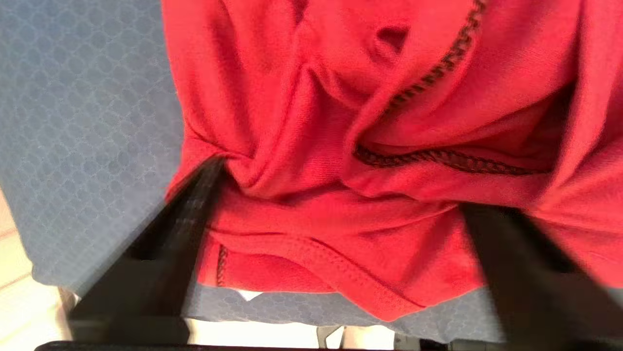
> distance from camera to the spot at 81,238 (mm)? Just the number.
165
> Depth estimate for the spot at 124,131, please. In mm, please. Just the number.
135
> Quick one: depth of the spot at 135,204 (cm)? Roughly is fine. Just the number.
15
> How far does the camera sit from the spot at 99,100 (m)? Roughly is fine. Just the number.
0.13
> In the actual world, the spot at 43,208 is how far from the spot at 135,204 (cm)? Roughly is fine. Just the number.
6
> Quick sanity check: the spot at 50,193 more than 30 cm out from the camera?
no
